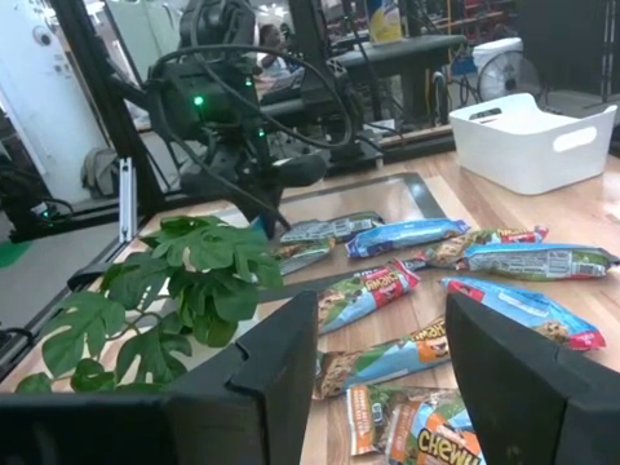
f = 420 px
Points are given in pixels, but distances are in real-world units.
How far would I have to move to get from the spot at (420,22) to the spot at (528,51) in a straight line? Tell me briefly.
About 294.7 cm, straight-line.

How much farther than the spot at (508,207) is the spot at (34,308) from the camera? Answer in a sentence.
The spot at (34,308) sits 9.3 cm further back.

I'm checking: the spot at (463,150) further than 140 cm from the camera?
no

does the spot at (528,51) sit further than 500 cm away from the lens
no

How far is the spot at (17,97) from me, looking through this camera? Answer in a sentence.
I'd estimate 367.7 cm.

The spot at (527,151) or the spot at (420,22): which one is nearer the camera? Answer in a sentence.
It looks like the spot at (527,151) is nearer.

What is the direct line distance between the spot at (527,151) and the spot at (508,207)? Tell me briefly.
Best guess: 6.7 cm.

